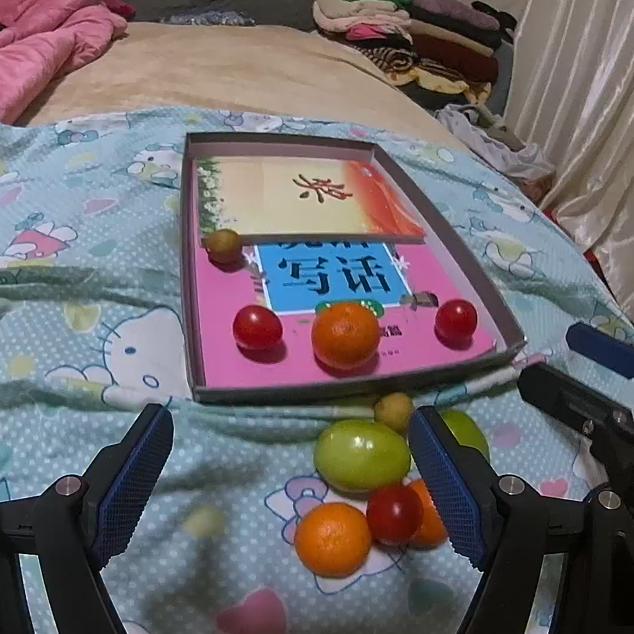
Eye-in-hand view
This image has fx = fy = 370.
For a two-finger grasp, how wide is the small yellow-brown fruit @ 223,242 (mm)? 26 millimetres.
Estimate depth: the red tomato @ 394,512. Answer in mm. 147 millimetres.
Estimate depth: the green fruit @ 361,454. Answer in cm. 16.9 centimetres.
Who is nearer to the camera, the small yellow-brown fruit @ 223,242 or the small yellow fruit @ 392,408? The small yellow fruit.
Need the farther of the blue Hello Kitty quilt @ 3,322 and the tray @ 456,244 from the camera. The tray.
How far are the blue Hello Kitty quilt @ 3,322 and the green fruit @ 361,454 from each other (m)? 0.241 metres.
